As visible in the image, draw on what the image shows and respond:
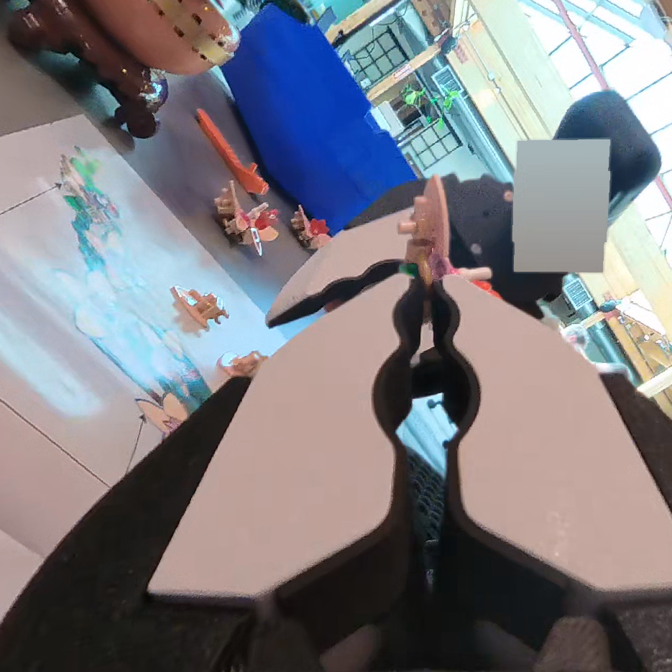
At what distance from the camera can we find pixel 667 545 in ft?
0.21

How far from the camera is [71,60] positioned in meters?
0.29

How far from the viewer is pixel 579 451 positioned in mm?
77

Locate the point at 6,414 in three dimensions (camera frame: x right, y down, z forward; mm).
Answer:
(-70, 17, 143)

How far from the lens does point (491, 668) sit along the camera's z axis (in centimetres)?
24.2

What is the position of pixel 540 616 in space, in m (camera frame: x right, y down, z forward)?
(0.025, 0.033, 0.066)

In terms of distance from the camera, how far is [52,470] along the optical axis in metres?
0.14

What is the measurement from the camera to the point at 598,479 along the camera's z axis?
0.07 meters

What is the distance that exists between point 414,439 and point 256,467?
40.5 centimetres

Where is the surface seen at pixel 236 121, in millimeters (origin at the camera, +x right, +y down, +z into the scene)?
(-83, -194, 540)

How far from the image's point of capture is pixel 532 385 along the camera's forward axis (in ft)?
0.29

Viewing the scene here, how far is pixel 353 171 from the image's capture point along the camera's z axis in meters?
0.51

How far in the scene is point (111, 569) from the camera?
0.07 meters
